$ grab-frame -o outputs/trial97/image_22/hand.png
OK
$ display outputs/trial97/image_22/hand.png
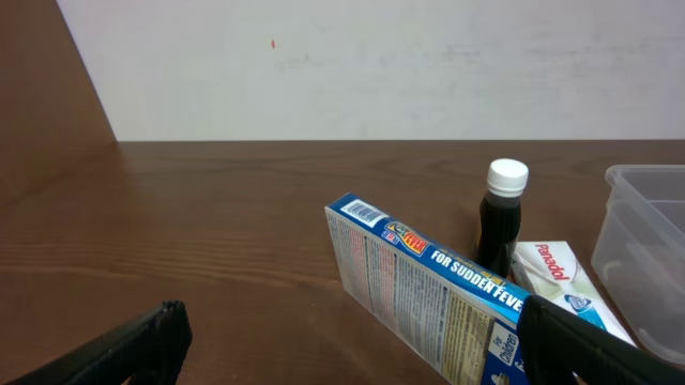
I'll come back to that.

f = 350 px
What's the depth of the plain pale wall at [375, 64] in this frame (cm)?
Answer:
54.6 centimeters.
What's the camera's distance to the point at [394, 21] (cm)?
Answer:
About 51.1 centimeters from the camera.
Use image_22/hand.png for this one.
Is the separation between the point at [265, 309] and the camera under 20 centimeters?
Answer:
no
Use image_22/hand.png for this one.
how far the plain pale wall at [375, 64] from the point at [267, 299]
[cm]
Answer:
That's roughly 39.5 centimeters.
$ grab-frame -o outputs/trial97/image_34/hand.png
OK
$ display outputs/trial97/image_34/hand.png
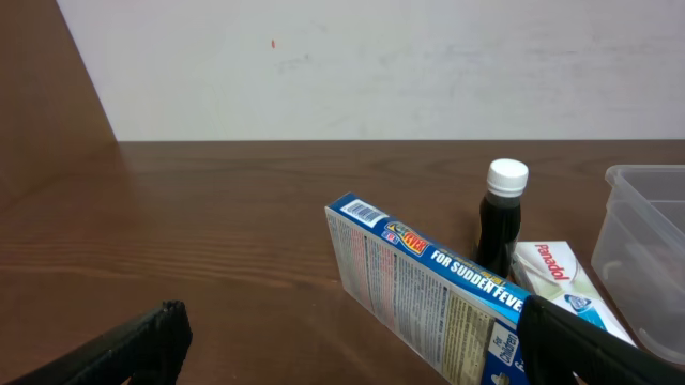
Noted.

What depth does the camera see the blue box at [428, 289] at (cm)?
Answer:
Somewhere near 21.3 centimeters.
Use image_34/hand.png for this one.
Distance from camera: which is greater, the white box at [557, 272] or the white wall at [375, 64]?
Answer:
It's the white wall.
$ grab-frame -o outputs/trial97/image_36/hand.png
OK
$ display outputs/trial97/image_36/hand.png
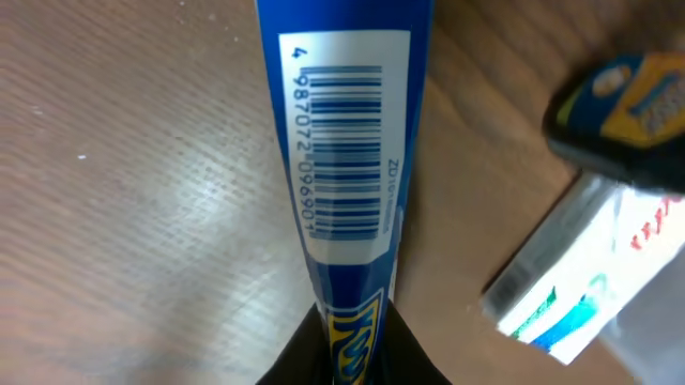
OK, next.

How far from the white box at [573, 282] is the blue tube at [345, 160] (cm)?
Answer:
Roughly 15.9 centimeters.
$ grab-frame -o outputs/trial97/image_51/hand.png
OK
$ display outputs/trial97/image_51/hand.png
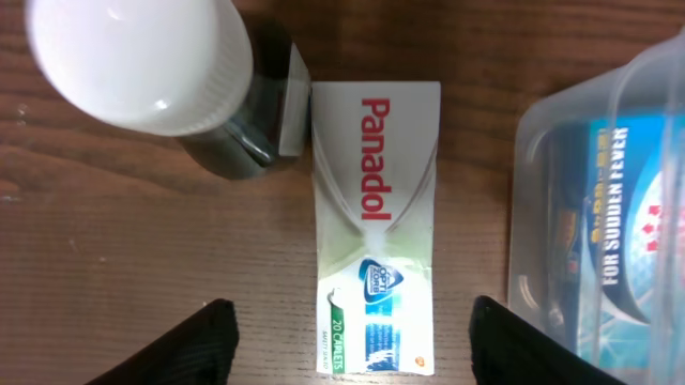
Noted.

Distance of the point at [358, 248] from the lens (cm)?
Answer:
Looks like 13.9 centimeters.
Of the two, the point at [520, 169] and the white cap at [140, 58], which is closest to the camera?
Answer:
The white cap at [140, 58] is nearer.
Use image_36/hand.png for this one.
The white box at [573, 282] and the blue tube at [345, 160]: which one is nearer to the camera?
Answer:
The nearer one is the blue tube.
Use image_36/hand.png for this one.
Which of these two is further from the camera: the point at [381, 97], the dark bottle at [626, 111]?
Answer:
The dark bottle at [626, 111], it's more distant.
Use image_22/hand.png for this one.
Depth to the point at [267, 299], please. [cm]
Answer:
31.9 centimeters from the camera.
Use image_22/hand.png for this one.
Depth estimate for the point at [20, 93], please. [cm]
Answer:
About 50.9 centimeters from the camera.
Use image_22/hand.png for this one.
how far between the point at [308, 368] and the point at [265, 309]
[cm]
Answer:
Approximately 7.2 centimeters.
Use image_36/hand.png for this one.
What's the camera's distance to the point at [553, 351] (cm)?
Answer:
It's 17.8 centimeters away.
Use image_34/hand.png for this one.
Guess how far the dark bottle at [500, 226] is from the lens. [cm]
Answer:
The dark bottle at [500, 226] sits about 29.0 centimeters away.
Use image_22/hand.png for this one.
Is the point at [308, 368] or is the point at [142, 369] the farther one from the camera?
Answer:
The point at [308, 368].
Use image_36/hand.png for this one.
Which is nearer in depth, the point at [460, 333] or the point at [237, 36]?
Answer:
The point at [237, 36] is closer.
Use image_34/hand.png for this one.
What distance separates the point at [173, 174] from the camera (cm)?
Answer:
Estimated at 54.7 centimeters.
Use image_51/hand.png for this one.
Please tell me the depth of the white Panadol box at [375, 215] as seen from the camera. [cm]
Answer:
That's 13.7 centimeters.
